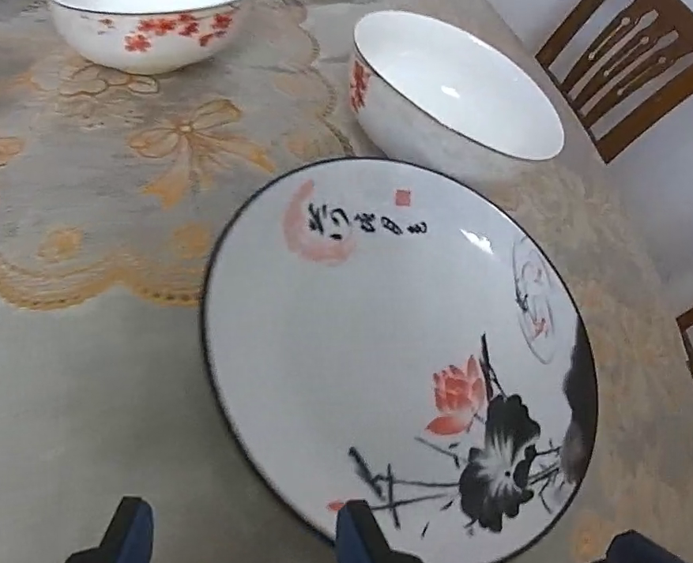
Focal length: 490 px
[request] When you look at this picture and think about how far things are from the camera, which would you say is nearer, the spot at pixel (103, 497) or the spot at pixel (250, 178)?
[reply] The spot at pixel (103, 497).
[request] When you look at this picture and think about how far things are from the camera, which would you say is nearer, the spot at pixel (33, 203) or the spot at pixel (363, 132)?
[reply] The spot at pixel (33, 203).
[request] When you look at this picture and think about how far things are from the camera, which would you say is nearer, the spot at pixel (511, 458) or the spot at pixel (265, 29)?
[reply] The spot at pixel (511, 458).
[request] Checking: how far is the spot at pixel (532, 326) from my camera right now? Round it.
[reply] Roughly 9 inches from the viewpoint.
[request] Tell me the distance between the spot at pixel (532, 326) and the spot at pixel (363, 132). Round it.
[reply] roughly 6 inches
